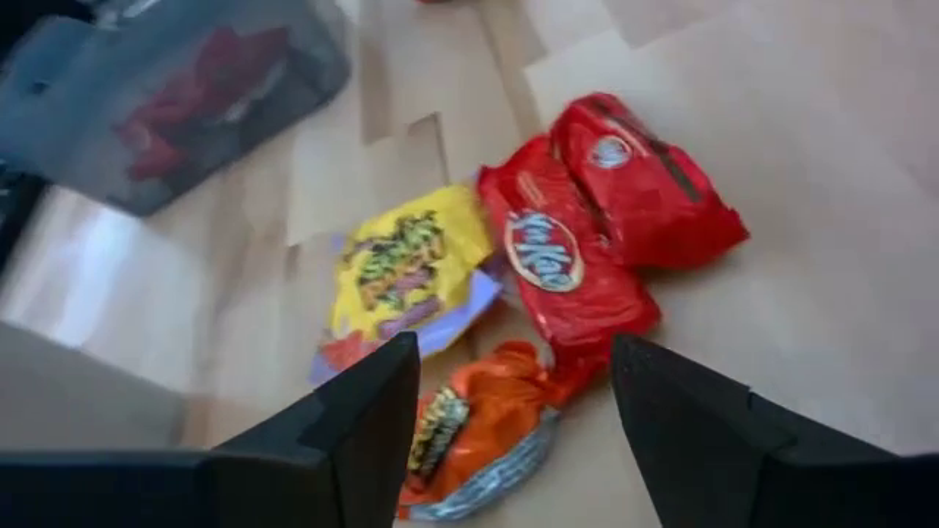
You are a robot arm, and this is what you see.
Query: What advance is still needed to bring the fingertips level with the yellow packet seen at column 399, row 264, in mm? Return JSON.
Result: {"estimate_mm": 67}
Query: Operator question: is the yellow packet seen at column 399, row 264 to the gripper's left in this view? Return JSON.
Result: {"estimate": true}
